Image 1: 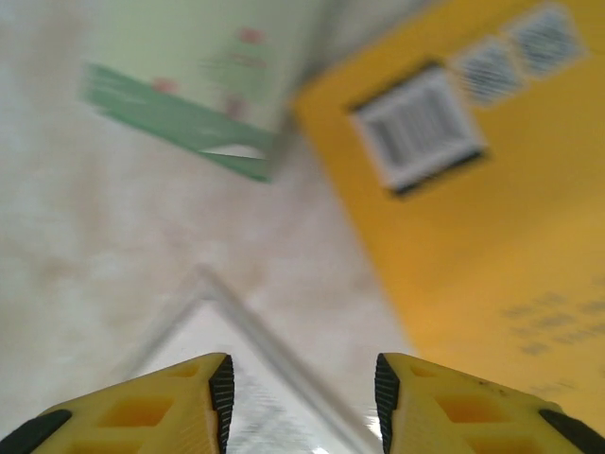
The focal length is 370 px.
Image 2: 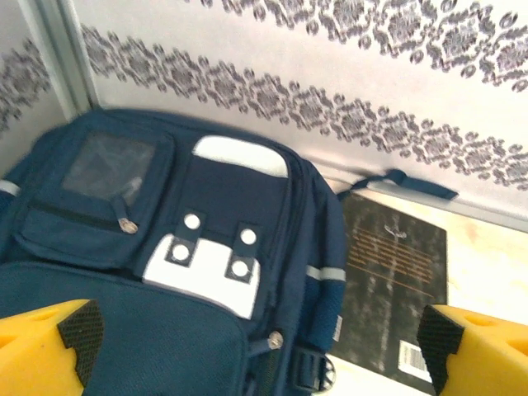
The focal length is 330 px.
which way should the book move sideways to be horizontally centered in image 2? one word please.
Left

